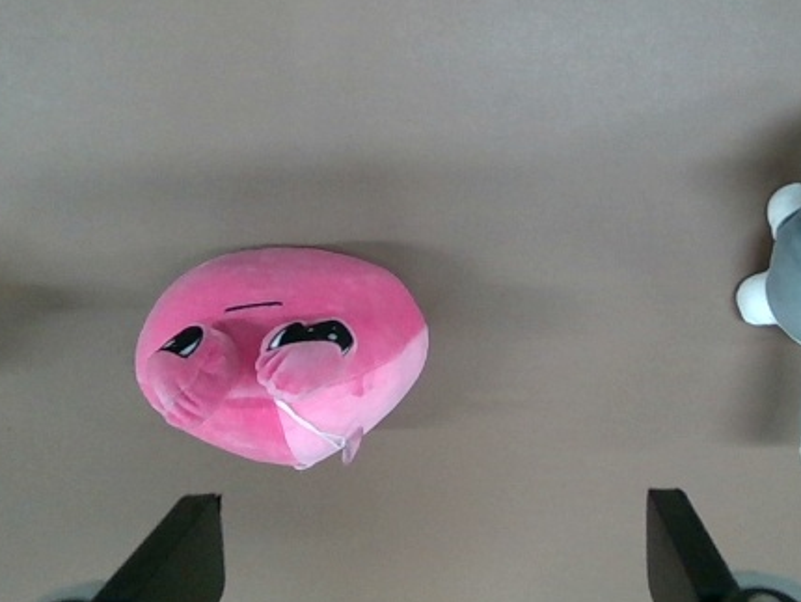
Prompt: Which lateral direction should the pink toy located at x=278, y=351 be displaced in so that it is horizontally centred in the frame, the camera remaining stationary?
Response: Right.

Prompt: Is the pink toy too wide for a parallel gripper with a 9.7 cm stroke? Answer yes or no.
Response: Yes.

